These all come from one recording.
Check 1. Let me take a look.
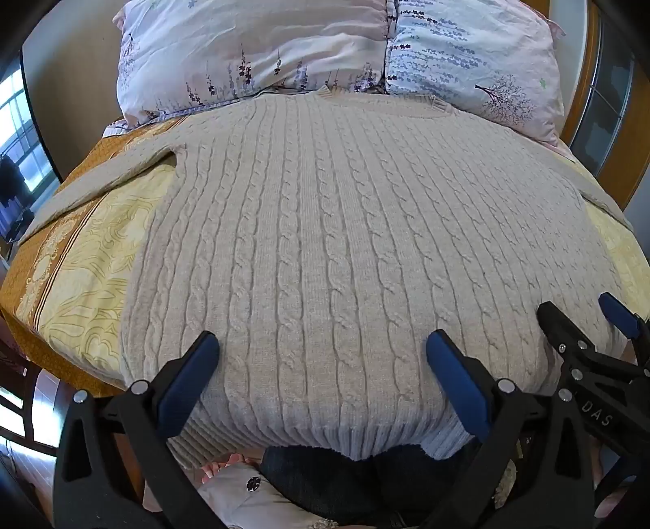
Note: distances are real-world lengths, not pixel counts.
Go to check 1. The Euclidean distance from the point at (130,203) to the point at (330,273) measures 20 centimeters.
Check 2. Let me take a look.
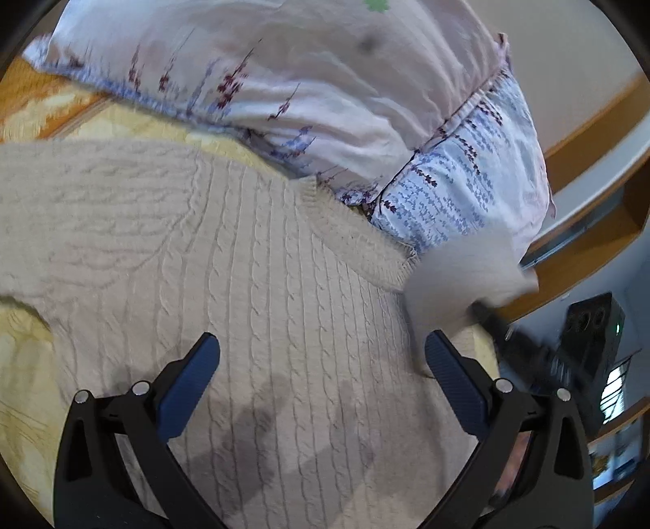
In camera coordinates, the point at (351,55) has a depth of 17 centimeters.
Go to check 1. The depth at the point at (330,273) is 13 centimeters.
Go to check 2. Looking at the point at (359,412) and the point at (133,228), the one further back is the point at (359,412).
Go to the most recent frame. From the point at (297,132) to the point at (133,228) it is 18 centimeters.
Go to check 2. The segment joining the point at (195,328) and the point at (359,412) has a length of 13 centimeters.
